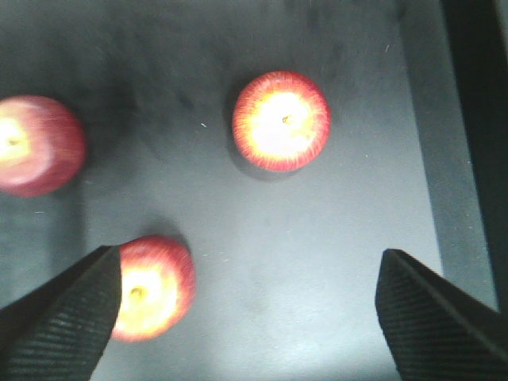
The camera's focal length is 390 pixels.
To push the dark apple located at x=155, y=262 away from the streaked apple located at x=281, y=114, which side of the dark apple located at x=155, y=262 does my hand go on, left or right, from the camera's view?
right

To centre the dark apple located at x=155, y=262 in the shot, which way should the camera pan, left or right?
left

